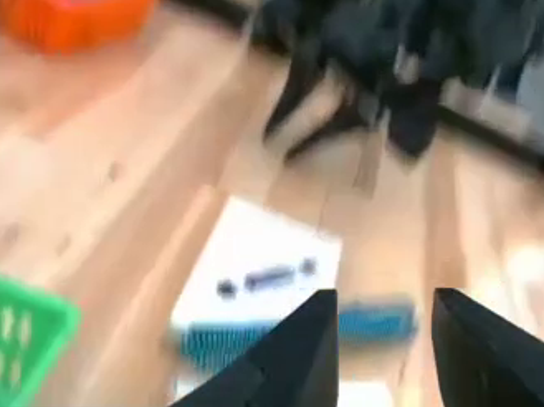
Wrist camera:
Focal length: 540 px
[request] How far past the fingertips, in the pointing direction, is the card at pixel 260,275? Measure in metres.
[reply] 0.207
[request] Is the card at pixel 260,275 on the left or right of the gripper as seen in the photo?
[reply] left
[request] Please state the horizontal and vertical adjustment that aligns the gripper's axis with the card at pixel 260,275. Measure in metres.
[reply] left 0.063, down 0.091
